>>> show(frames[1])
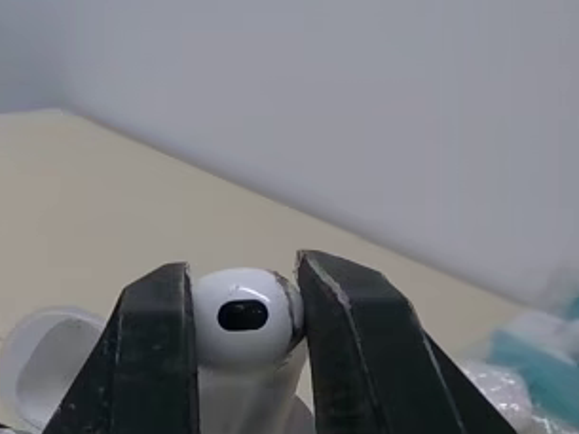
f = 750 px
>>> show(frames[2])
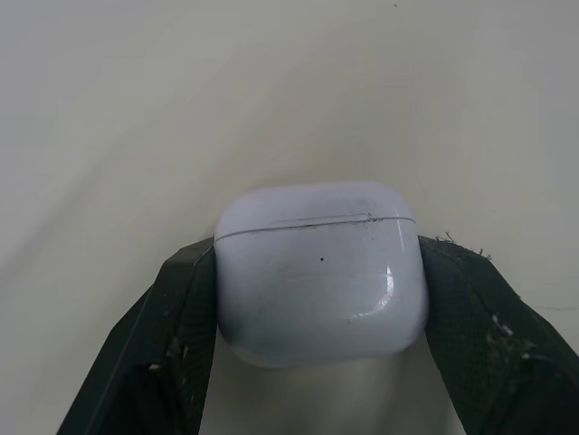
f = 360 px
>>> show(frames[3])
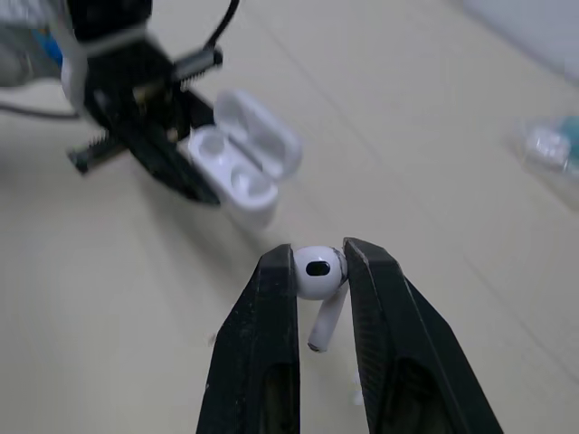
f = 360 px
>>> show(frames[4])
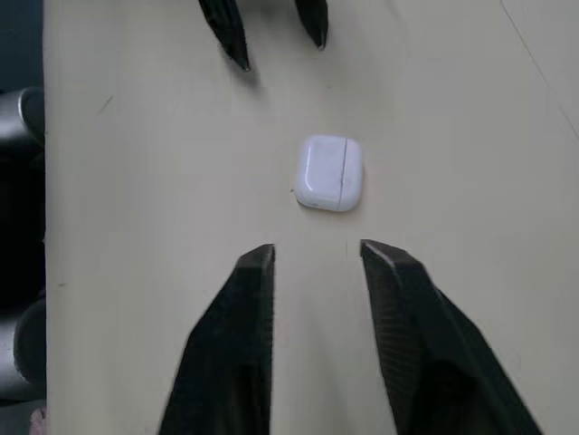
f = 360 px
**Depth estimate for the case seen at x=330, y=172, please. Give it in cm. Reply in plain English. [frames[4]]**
23.3 cm or so.

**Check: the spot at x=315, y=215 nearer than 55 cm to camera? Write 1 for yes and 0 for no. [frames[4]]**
1

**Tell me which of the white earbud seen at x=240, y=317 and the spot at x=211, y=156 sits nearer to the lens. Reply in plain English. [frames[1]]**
The white earbud seen at x=240, y=317, it seems.

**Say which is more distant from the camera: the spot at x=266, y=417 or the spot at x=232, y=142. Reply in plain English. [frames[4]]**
Farther: the spot at x=232, y=142

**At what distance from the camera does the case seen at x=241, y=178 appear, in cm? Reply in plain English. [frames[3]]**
It's 16.9 cm away.

